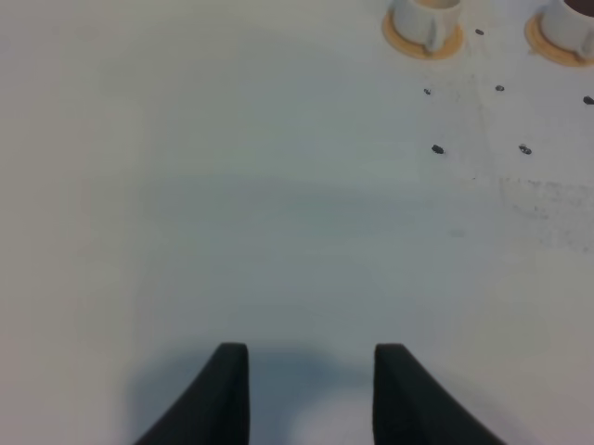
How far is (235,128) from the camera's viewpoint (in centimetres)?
44.1

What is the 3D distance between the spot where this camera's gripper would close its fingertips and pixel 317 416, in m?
0.226

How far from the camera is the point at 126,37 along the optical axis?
48.8 centimetres

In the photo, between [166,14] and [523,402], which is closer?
[523,402]

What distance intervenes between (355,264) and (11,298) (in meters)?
0.223

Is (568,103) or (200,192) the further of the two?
(568,103)

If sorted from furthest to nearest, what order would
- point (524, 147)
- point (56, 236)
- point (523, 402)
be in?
point (524, 147), point (56, 236), point (523, 402)

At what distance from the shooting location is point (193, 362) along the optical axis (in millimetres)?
344

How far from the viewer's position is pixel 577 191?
423mm

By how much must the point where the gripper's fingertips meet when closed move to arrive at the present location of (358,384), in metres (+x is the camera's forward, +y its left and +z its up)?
(0.219, -0.031, -0.066)

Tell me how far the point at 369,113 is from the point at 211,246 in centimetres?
17.1

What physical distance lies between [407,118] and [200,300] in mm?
221

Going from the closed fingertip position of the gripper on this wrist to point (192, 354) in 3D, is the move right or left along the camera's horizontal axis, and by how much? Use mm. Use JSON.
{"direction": "left", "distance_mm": 71}

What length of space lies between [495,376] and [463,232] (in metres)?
0.103

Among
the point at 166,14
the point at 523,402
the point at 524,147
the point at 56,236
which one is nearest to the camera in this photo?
the point at 523,402

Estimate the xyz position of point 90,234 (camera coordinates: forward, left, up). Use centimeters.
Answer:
(38.7, 14.5, -0.5)

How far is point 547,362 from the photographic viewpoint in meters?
0.352

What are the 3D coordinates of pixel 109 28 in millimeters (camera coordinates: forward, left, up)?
(493, 167, 172)

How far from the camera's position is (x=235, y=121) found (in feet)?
1.456

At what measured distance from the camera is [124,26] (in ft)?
1.623

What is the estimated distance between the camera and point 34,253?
0.378 meters

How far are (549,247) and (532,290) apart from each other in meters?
0.038

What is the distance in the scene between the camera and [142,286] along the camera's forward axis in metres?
0.369

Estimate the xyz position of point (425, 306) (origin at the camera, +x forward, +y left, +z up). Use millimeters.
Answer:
(370, -81, -53)

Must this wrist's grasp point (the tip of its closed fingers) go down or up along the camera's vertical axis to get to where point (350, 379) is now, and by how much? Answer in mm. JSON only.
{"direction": "down", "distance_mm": 64}

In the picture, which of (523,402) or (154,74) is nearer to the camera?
(523,402)
